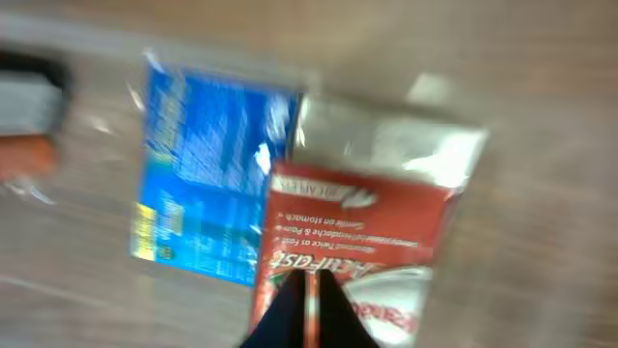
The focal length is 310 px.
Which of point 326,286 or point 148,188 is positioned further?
point 148,188

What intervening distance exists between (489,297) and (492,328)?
22 mm

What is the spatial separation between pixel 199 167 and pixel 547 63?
189mm

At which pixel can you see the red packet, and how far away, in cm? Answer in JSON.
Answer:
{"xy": [360, 253], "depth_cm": 12.2}

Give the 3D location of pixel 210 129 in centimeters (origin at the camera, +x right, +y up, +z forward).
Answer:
(-4.8, 2.2, 15.8)

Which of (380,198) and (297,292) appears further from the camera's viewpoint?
(380,198)

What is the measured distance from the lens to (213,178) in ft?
0.529

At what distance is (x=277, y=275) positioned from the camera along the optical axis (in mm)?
124

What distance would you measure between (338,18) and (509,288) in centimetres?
19.0

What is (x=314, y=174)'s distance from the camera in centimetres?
11.5

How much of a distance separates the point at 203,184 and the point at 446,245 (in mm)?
147

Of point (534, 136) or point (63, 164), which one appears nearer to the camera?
point (534, 136)

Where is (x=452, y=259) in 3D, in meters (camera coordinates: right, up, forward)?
(0.090, -0.054, 0.192)

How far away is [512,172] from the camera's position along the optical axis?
0.577 feet

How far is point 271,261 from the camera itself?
0.123 metres

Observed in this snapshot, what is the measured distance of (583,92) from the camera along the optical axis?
0.162m

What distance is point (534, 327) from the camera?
0.194 m

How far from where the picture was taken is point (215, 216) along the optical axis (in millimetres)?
164
